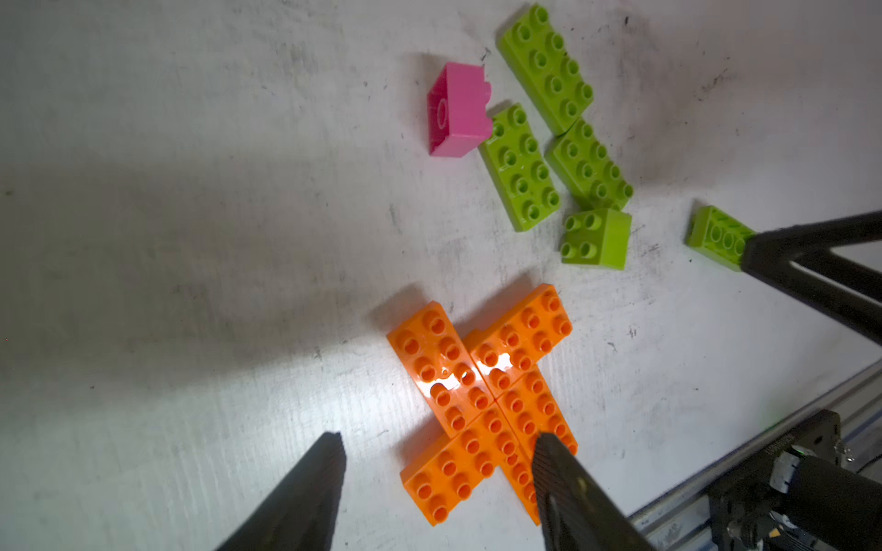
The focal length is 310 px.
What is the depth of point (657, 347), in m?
0.238
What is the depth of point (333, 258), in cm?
15.7
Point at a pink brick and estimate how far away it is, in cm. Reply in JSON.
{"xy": [460, 125], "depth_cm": 14.3}
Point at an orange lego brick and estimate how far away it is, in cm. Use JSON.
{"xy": [427, 343], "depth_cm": 15.7}
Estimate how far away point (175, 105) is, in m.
0.132
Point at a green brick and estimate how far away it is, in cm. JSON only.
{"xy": [531, 44], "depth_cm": 17.6}
